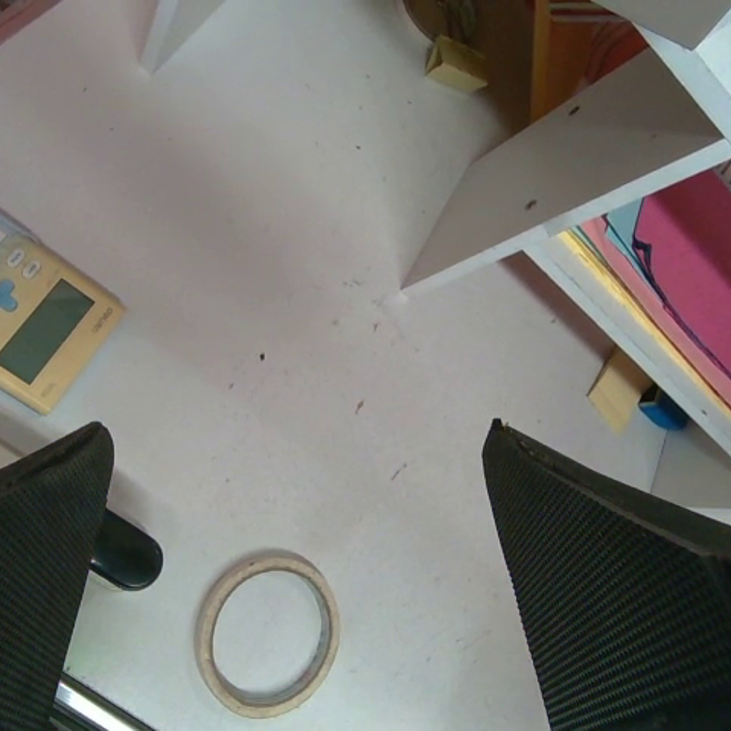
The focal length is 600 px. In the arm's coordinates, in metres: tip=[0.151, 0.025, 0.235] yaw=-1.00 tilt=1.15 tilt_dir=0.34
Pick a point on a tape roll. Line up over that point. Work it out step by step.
Tape roll: at (239, 701)
Spot straight below the gripper: (120, 471)
Gap right in the picture ~ 0.077 m
Gap up in the picture ~ -0.132 m
Picture right, in the arm's axes = (cos(yaw), sin(yaw)) = (cos(-1.00), sin(-1.00)) = (0.540, -0.841)
Picture up, in the arm's axes = (-sin(yaw), cos(yaw)) = (0.841, 0.540)
Move = gap right * picture right + gap up * picture up = 0.077 * (0.540, -0.841) + (-0.132) * (0.841, 0.540) = (-0.069, -0.136) m
Target = tip + move = (0.151, 0.025) + (-0.069, -0.136) = (0.082, -0.111) m
Length of the move = sqrt((-0.069)**2 + (-0.136)**2) = 0.153 m
Lined up already (within 0.02 m)? 0.153 >= 0.02, so no
